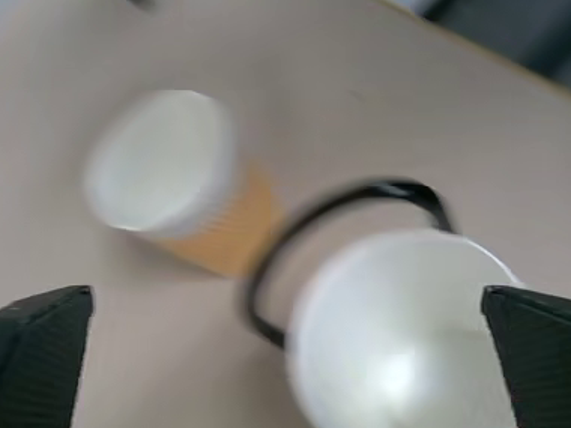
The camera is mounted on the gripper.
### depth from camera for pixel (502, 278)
Roughly 7.2 in from the viewpoint.

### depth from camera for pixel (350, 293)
Roughly 8.0 in from the viewpoint.

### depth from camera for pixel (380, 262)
Roughly 7.9 in from the viewpoint.

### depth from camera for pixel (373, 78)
Roughly 13.9 in from the viewpoint.

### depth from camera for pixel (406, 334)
Roughly 8.5 in from the viewpoint.

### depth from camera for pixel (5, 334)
Roughly 2.8 in from the viewpoint.

